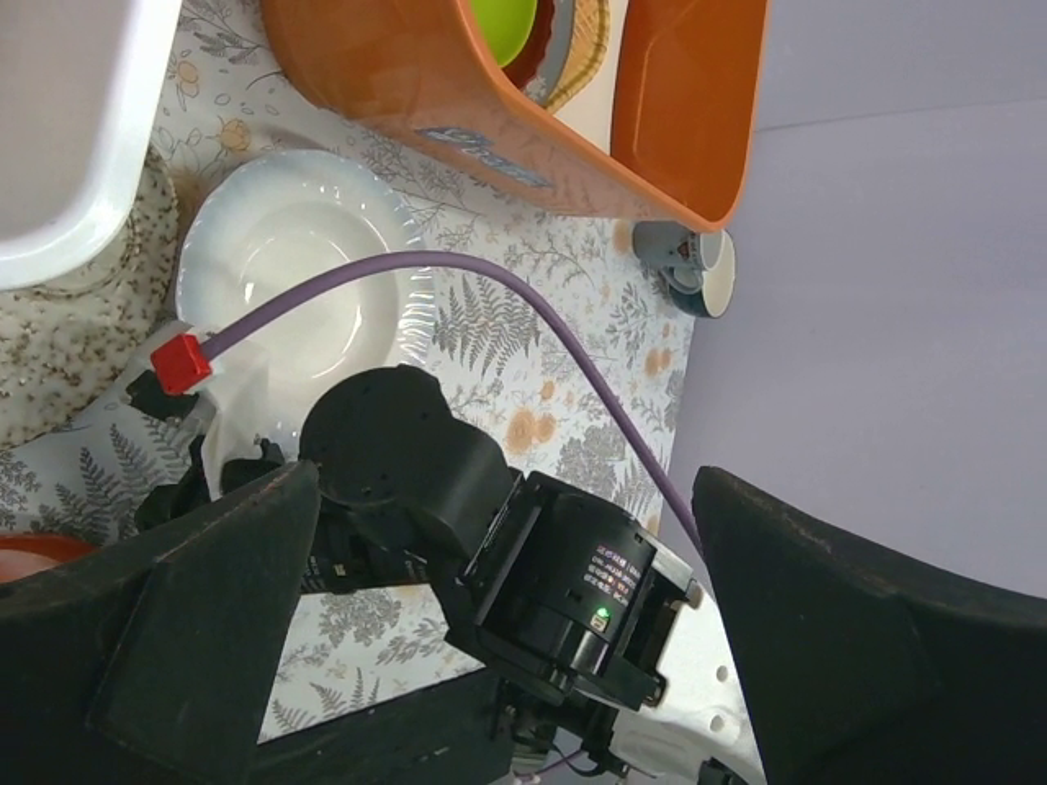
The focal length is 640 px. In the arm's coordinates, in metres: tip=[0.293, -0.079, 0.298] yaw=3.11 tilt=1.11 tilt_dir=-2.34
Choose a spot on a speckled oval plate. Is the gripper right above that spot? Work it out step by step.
Speckled oval plate: at (71, 331)
Going straight down, the gripper lands at: (139, 401)
Offset right in the image ≈ 0.007 m (measured in the arm's xy plane; from this camera angle, the point appears left of the landing spot)
Offset up in the image ≈ 0.025 m
Image right, in the arm's axes = (cos(yaw), sin(yaw)) = (cos(3.11), sin(3.11)) = (-1.000, 0.032)
Image up, in the arm's axes = (-sin(yaw), cos(yaw)) = (-0.032, -1.000)
Move = offset right * image right + offset up * image up = 0.007 * (-1.000, 0.032) + 0.025 * (-0.032, -1.000) = (-0.008, -0.025) m
New position = tip + move = (0.293, -0.079) + (-0.008, -0.025) = (0.285, -0.104) m
Length of the move = sqrt((-0.008)^2 + (-0.025)^2) = 0.026 m
Lined up (within 0.02 m)? 0.026 >= 0.02, so no
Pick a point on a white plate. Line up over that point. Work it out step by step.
White plate: at (296, 213)
Going straight down, the gripper lands at: (139, 401)
Offset right in the image ≈ 0.125 m
Offset up in the image ≈ 0.092 m
Image right, in the arm's axes = (cos(yaw), sin(yaw)) = (cos(3.11), sin(3.11)) = (-1.000, 0.032)
Image up, in the arm's axes = (-sin(yaw), cos(yaw)) = (-0.032, -1.000)
Move = offset right * image right + offset up * image up = 0.125 * (-1.000, 0.032) + 0.092 * (-0.032, -1.000) = (-0.128, -0.088) m
New position = tip + move = (0.293, -0.079) + (-0.128, -0.088) = (0.165, -0.167) m
Length of the move = sqrt((-0.128)^2 + (-0.088)^2) = 0.155 m
Lined up already (within 0.02 m)? 0.155 >= 0.02, so no
